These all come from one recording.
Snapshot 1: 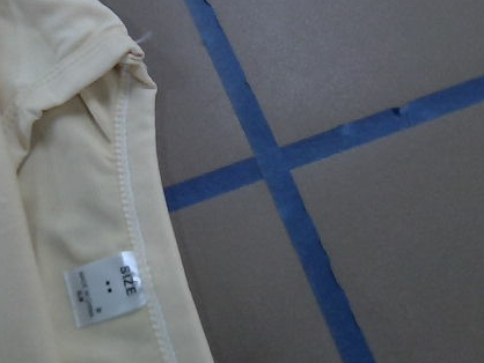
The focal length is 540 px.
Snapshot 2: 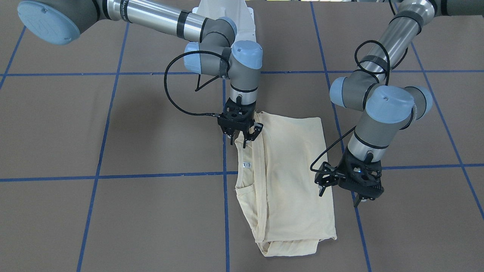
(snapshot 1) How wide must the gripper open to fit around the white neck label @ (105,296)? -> 1.0 inches
